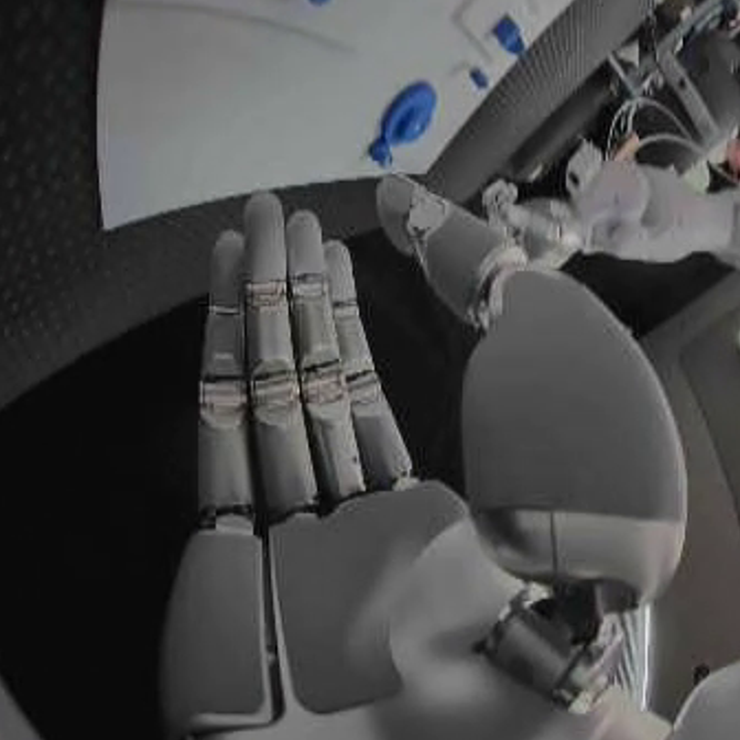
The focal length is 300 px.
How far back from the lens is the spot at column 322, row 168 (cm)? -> Roughly 23.7 cm
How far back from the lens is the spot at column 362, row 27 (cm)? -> Roughly 13.3 cm
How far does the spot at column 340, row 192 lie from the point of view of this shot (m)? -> Roughly 0.303 m
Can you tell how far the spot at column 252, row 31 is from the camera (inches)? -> Roughly 4.0 in
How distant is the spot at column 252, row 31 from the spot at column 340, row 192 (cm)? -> Roughly 20.5 cm
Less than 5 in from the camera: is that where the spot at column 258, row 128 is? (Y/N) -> N
